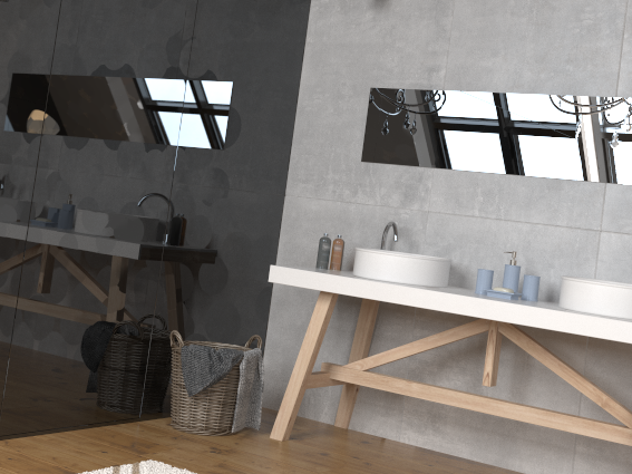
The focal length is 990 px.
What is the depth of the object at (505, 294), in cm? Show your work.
Edges: (484, 293), (522, 297)
True span ≈ 16.2 cm
Span in the image = √((522 − 484)² + (297 − 293)²) = 38 px
Distance from the camera = focal length × true span / span in the image = 990 × 16.2 / 38 = 422.1 cm
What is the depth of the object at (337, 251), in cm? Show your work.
Edges: (338, 235), (334, 271)
True span ≈ 17.2 cm
Span in the image = √((338 − 334)² + (271 − 235)²) = 36 px
Distance from the camera = focal length × true span / span in the image = 990 × 17.2 / 36 = 473.0 cm
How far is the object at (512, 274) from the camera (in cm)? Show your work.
Edges: (513, 250), (511, 291)
True span ≈ 18.1 cm
Span in the image = √((513 − 511)² + (291 − 250)²) = 41 px
Distance from the camera = focal length × true span / span in the image = 990 × 18.1 / 41 = 437.0 cm
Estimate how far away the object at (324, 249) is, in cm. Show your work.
Edges: (326, 233), (321, 270)
True span ≈ 17.6 cm
Span in the image = √((326 − 321)² + (270 − 233)²) = 37 px
Distance from the camera = focal length × true span / span in the image = 990 × 17.6 / 37 = 470.9 cm
